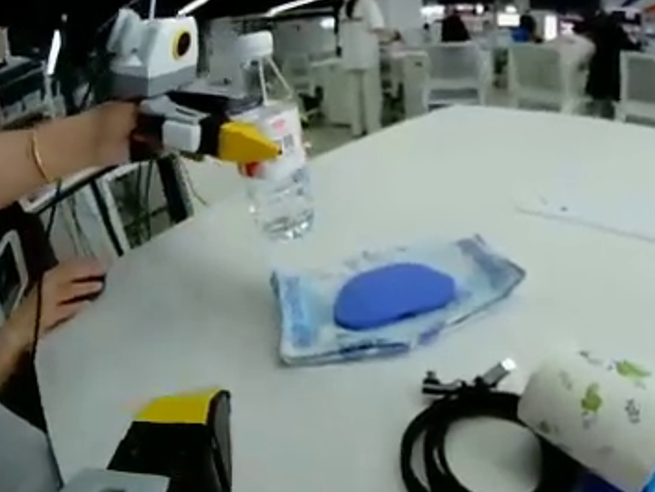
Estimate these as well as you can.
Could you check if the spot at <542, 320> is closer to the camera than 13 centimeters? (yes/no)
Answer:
No
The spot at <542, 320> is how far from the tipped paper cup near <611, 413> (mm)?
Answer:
~163 millimeters
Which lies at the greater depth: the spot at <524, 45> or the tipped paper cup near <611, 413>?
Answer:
My answer is the spot at <524, 45>.
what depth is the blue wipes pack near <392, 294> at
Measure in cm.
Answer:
Depth: 34.5 centimeters.
